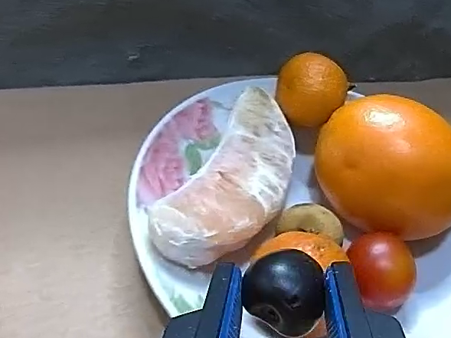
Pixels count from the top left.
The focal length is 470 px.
Operator: An arrow in the image starts at the peeled citrus segment and ends at the red tomato at (382, 267). Ignoring vertical movement, which way does it point, right or left?
Robot: Right.
Operator: To push the peeled citrus segment closer to the red tomato at (382, 267), which way in the camera image should the gripper shove it, left or right?
Robot: Right.
